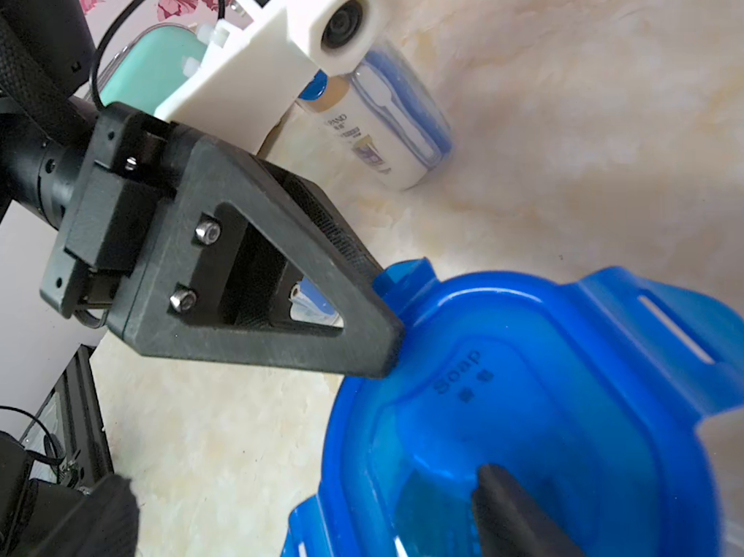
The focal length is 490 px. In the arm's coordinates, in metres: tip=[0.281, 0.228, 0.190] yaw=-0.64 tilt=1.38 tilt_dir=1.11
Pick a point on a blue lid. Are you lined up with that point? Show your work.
Blue lid: at (563, 384)
Spot straight below the gripper: (410, 549)
Error right in the image ~ 0.044 m
Error up in the image ~ 0.023 m
Image right, in the arm's axes = (cos(yaw), sin(yaw)) = (cos(-0.64), sin(-0.64)) = (0.802, -0.597)
Image up, in the arm's axes = (-sin(yaw), cos(yaw)) = (0.597, 0.802)
Move = error right * image right + error up * image up = 0.044 * (0.802, -0.597) + 0.023 * (0.597, 0.802) = (0.049, -0.008) m
Target = tip + move = (0.281, 0.228) + (0.049, -0.008) = (0.330, 0.220) m
Distance to move = sqrt(0.049**2 + (-0.008)**2) = 0.050 m
Lined up (within 0.02 m)? 0.050 >= 0.02, so no
